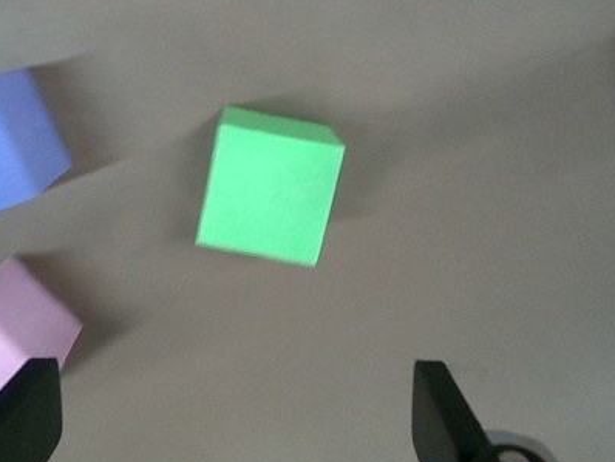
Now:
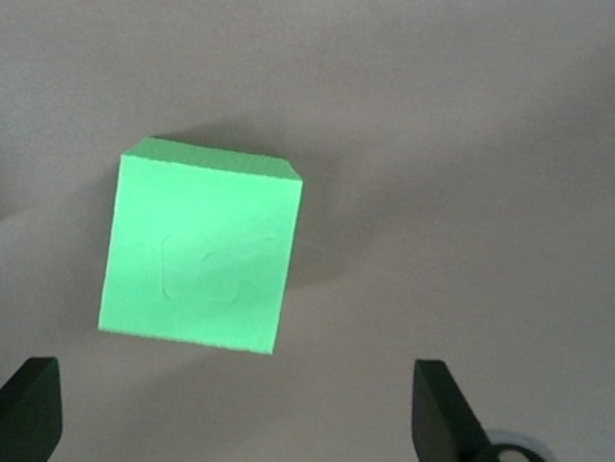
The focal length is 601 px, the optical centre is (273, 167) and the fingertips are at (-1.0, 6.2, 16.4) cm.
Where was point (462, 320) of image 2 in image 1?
[454, 253]
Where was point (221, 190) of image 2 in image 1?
[288, 152]
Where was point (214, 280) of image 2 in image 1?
[278, 213]
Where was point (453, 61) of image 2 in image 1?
[459, 56]
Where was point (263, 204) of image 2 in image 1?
[316, 162]
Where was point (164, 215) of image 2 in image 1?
[248, 167]
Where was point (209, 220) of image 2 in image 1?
[278, 172]
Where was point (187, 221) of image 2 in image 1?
[263, 172]
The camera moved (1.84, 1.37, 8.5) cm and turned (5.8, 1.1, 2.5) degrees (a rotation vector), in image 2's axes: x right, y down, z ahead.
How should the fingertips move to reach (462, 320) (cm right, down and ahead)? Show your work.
Same point in image 1: (454, 253)
Lens distortion: small, but the point shifts too little to triangulate reliably
Depth by eye ≈ 27.1 cm
Right of the camera = (x − centre x) × depth / focal length = (462 − 273) × 27.1 / 601 = 8.5 cm
Down from the camera = (y − centre y) × depth / focal length = (320 − 167) × 27.1 / 601 = 6.9 cm
From the fingertips = (right, down, depth) − fingertips = (8.5, 6.9, 27.1) − (-1.0, 6.2, 16.4) = (9.5, 0.7, 10.7) cm
If I closed now, would that point be between the fingertips? no
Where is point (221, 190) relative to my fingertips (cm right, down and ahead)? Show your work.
Same point in image 1: (288, 152)
Lens distortion: small
Corrected for the turn = (288, 152) rotated by (-5.8, -1.1, -2.5) degrees = (277, 213)
Disparity in x = 277 − 221 = 56 px
Pixels from centre = 277 − 273 = 4 px
Depth = (focal length × move right − pixels from centre × move ahead) / disparity = (601 × 1.84 − 4 × 8.5) / 56 = (1105.84 − 34) / 56 = 1071.84 / 56 = 19.1 cm
Right of the camera = (x − centre x) × depth / focal length = (221 − 273) × 19.1 / 601 = -1.7 cm
Down from the camera = (y − centre y) × depth / focal length = (190 − 167) × 19.1 / 601 = 0.7 cm
From the fingertips = (right, down, depth) − fingertips = (-1.7, 0.7, 19.1) − (-1.0, 6.2, 16.4) = (-0.7, -5.5, 2.7) cm
If I closed now, would that point be between the fingertips? no
